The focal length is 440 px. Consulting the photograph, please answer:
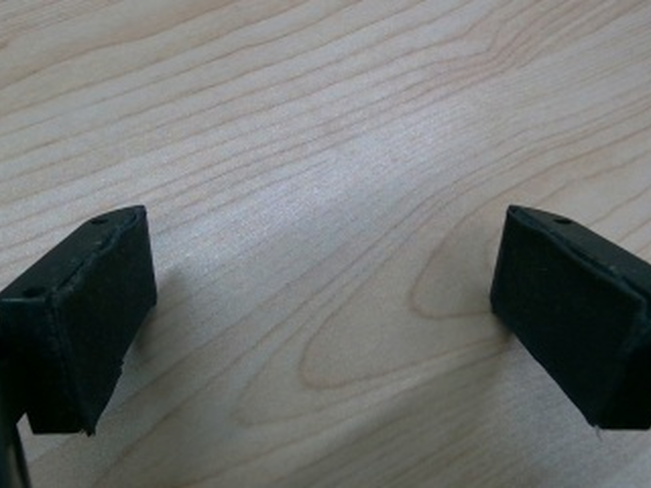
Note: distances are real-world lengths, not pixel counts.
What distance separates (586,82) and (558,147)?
0.028 meters

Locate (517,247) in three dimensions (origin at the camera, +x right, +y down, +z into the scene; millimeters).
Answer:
(36, 1, 87)

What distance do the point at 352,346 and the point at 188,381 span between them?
36 millimetres

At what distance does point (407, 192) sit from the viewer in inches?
4.54

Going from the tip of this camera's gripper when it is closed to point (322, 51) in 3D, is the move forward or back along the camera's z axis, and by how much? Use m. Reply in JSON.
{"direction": "forward", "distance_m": 0.026}

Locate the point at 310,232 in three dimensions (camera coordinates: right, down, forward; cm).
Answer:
(-0.4, -0.3, 10.8)

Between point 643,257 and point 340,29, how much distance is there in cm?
10.5

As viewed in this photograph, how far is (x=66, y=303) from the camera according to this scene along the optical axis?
0.058 meters

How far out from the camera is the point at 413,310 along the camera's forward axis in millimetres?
102

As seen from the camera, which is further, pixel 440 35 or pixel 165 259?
pixel 440 35

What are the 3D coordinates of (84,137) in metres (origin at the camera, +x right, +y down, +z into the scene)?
(-0.065, -0.029, 0.115)

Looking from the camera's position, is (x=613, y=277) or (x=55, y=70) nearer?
(x=613, y=277)

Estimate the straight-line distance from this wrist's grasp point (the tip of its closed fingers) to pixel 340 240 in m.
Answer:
0.007

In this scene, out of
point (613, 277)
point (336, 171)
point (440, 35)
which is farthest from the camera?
point (440, 35)

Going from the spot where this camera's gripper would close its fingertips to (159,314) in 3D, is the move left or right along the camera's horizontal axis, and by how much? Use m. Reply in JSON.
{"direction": "left", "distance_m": 0.035}

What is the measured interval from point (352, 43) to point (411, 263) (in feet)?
0.240

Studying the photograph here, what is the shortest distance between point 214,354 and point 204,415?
0.041ft

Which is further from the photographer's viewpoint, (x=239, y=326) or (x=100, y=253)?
(x=239, y=326)

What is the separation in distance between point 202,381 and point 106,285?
0.033 m

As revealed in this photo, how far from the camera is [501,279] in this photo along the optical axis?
9.3 cm

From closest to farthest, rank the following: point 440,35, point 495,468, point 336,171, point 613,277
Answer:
point 613,277, point 495,468, point 336,171, point 440,35

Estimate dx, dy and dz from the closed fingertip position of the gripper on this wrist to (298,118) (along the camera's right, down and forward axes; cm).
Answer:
(-0.5, -3.0, 1.5)

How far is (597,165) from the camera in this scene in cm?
12.4

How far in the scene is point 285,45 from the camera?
0.134 metres

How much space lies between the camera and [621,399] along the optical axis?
6.8 centimetres

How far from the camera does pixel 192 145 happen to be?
0.116 m

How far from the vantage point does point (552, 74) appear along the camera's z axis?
0.136m
